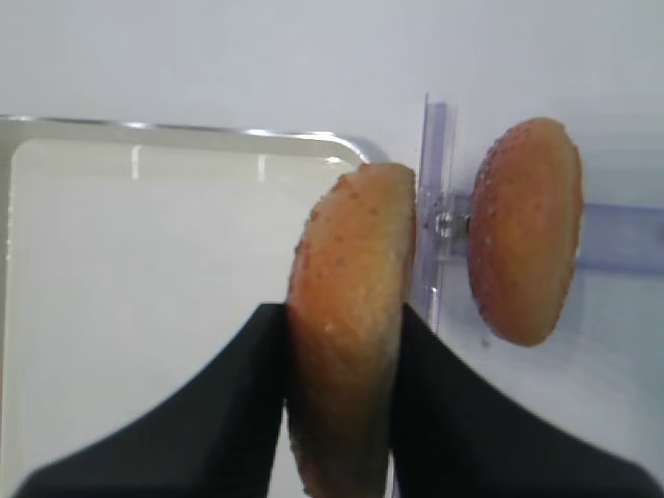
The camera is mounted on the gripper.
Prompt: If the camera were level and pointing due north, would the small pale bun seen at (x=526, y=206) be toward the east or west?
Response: East.

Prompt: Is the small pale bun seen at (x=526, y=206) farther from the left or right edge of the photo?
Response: Left.

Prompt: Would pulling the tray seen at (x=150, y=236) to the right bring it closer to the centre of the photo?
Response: Yes.

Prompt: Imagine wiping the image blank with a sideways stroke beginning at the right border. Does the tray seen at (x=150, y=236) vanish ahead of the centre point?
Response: No.

